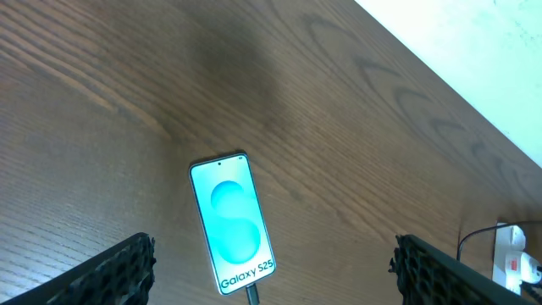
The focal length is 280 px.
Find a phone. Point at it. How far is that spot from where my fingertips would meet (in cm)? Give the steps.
Where the fingertips would meet: pixel (270, 250), depth ~ 9.5 cm
Phone: pixel (243, 263), depth ~ 30.9 cm
Ahead = object depth - fingertip depth = 30.9 - 9.5 = 21.4 cm
Right of the fingertips ~ -3.3 cm
Down from the fingertips ~ 9.0 cm
Straight-line distance = sqrt(ahead**2 + right**2 + down**2) = sqrt(21.4**2 + (-3.3)**2 + 9.0**2) = 23.4 cm
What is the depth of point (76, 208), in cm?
25.2
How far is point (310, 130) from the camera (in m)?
0.385
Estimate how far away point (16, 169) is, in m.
0.237
